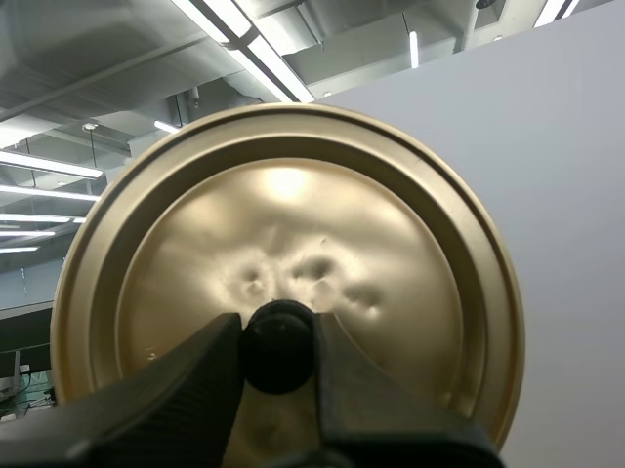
Q: What's the additional depth of the spot at x=372, y=272 compared with the spot at x=411, y=405, in m?
A: 0.1 meters.
Q: Guess how far the spot at x=549, y=61 is from the lens. [m]
A: 0.5 meters.
Q: Checking: how far is the brass-coloured metal lid at x=283, y=214 from the spot at x=549, y=61, in m?
A: 0.5 meters.
